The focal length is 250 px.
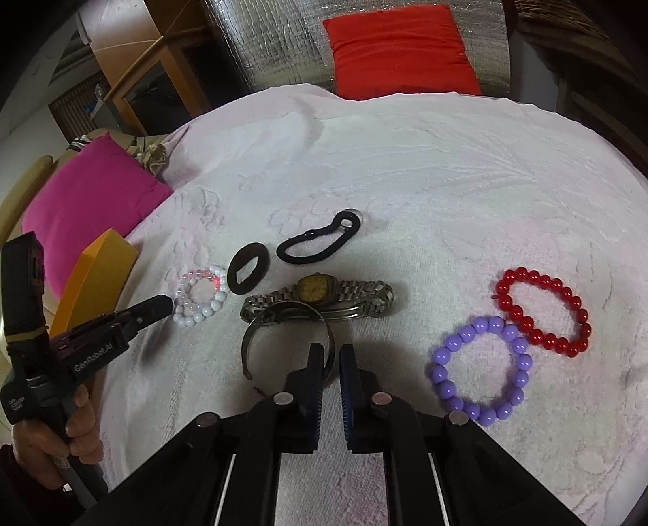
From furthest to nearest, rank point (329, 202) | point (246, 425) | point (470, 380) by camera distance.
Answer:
1. point (329, 202)
2. point (470, 380)
3. point (246, 425)

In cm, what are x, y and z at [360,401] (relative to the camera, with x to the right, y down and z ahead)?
(1.1, 4.0, 7.8)

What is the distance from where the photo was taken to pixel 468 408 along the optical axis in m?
0.09

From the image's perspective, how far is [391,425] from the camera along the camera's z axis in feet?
0.21

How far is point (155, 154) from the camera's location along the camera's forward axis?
1.442 feet

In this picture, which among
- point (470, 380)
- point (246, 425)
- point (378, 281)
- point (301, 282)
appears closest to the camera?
point (246, 425)

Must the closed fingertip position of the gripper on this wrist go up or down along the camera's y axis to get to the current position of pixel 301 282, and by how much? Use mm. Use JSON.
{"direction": "up", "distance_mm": 38}

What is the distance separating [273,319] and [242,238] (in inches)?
4.09

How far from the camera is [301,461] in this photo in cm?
10.6

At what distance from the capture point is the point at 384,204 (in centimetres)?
18.5

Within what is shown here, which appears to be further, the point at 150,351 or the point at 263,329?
the point at 150,351

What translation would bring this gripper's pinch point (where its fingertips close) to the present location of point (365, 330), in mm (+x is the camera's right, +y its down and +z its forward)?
(21, -11, 9)

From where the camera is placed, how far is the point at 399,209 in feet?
0.58

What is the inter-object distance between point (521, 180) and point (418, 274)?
15.0 cm

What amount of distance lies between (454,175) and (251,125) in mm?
414

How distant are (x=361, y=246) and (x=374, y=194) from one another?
5.6 cm

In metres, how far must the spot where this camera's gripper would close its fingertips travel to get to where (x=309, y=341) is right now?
0.02

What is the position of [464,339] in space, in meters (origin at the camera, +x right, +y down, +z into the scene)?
(0.070, 0.028, 0.112)

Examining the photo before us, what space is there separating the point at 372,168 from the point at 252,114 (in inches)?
14.58

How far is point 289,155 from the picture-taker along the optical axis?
30.5 cm

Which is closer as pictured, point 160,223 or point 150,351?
point 150,351

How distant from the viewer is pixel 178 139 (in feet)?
1.54

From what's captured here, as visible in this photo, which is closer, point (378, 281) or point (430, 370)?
point (430, 370)

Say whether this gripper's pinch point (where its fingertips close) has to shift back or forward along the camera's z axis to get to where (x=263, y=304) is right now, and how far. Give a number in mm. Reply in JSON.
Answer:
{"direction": "forward", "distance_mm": 39}

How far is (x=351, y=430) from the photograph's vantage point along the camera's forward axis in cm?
6.8

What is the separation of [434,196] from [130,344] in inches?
12.60

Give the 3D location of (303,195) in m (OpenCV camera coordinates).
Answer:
(-0.023, -0.086, 0.229)
